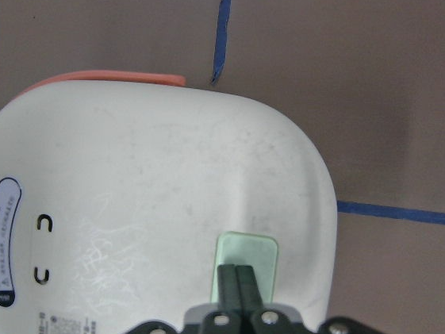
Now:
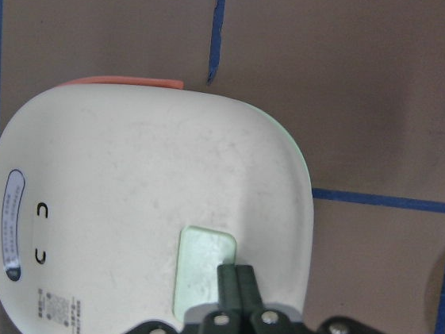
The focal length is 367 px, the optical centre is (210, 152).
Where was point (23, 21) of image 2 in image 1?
[14, 16]
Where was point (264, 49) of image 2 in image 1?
[274, 47]
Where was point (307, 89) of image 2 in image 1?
[320, 90]
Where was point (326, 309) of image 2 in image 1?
hidden
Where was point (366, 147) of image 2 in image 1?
[386, 155]
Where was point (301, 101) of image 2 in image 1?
[314, 103]
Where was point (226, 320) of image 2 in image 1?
on the gripper
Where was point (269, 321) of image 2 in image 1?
on the gripper
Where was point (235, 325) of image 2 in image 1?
on the gripper
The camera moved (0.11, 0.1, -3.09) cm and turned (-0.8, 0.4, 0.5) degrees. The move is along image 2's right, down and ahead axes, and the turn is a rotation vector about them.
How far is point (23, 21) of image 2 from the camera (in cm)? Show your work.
Same point in image 1: (14, 16)
Lens distortion: small
Corrected for the turn = (14, 16) rotated by (0.8, -0.4, -0.5) degrees = (8, 11)
Parallax in x = 8 - 23 = -15 px
Pixels from centre = 8 - 210 = -202 px
Depth = (focal length × move right - pixels from centre × move ahead) / parallax = (367 × 0.11 - (-202) × (-3.09)) / (-15) = (40.37 - 624.18) / (-15) = -583.81 / (-15) = 38.9 cm
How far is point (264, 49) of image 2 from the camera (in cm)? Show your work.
Same point in image 1: (274, 47)
Lens distortion: small
Corrected for the turn = (274, 47) rotated by (0.8, -0.4, -0.5) degrees = (271, 41)
Parallax in y = 41 - 49 = -8 px, too small to triangulate
Estimated depth ≈ 35.8 cm
